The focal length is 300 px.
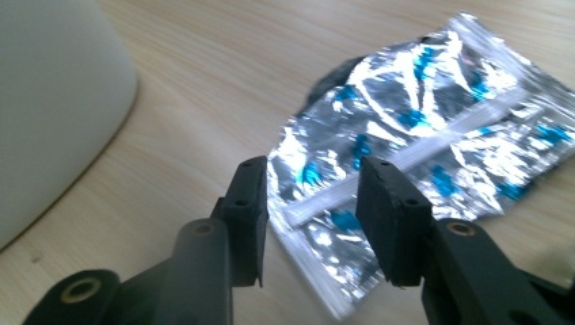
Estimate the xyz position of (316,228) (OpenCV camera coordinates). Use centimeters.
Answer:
(1.3, 2.9, 12.8)

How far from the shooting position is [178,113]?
18.8cm

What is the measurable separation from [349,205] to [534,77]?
130mm

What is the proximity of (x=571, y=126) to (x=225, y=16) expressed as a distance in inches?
8.98

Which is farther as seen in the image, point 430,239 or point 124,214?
point 124,214

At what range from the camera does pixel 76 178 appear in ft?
0.545

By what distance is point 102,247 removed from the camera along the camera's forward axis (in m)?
0.149

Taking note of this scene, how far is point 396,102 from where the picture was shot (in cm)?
16.0

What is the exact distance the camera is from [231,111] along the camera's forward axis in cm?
18.5

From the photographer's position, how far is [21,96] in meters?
0.126

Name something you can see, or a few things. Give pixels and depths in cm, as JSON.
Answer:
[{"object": "bag", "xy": [419, 127], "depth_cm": 15.0}]

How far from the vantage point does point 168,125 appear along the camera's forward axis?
0.603 ft

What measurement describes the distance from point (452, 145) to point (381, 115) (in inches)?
1.50

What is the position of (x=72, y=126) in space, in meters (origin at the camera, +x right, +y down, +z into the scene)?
(-0.112, -0.018, 0.152)

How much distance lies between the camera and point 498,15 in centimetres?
21.1

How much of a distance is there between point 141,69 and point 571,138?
0.839 feet

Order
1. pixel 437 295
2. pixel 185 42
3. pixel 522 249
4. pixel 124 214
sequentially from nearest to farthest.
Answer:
pixel 437 295 < pixel 522 249 < pixel 124 214 < pixel 185 42

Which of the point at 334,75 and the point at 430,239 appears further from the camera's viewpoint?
the point at 334,75
